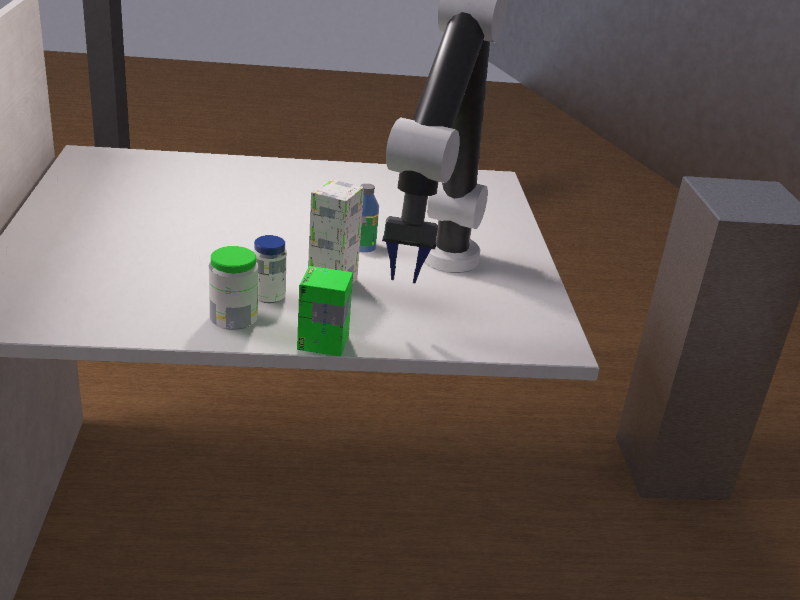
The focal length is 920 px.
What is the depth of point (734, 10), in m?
4.326
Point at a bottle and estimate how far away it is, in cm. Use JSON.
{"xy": [369, 219], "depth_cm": 191.1}
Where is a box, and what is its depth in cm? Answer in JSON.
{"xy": [324, 310], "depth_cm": 155.5}
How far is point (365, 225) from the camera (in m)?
1.916
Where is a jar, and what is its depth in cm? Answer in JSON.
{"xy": [233, 287], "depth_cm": 159.1}
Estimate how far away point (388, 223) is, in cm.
160.9
